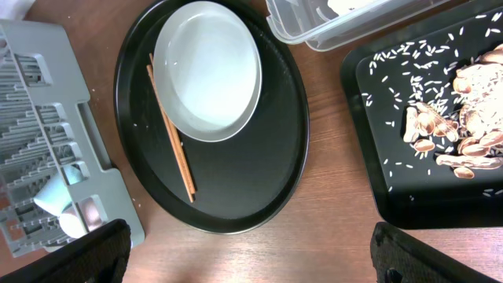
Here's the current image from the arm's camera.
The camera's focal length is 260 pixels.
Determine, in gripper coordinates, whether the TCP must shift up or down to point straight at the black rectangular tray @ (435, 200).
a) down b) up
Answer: a
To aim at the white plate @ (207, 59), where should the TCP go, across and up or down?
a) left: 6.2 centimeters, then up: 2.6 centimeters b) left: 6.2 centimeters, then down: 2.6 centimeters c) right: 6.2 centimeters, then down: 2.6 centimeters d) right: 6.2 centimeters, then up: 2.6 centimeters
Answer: a
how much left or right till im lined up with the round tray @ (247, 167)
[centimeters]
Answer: left: 0.5 centimeters
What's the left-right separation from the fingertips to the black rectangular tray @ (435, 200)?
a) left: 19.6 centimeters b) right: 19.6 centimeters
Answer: b
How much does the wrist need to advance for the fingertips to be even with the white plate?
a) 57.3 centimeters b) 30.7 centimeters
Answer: b
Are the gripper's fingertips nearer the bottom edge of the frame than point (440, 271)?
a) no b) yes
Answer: a
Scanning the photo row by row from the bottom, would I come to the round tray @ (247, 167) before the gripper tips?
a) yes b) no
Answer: b
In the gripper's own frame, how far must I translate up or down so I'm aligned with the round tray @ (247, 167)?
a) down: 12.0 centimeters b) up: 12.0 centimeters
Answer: a
